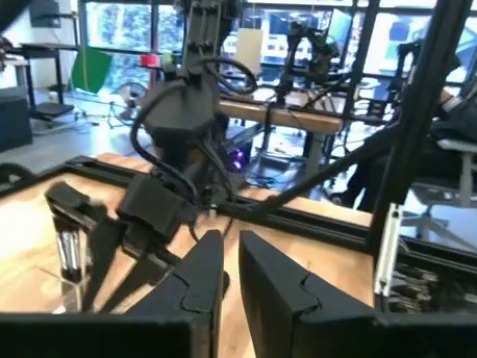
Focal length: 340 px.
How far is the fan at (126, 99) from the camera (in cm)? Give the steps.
Real size ≈ 56.5 cm
Opposite edges: (119, 119), (133, 81)
Apparent size = √((133 - 119)² + (119 - 81)²) = 40 px
Depth = focal length · real size / apparent size = 340 · 56.5 / 40 = 480.2 cm
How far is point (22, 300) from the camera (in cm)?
45.3
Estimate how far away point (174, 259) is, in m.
0.319
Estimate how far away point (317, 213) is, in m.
0.739
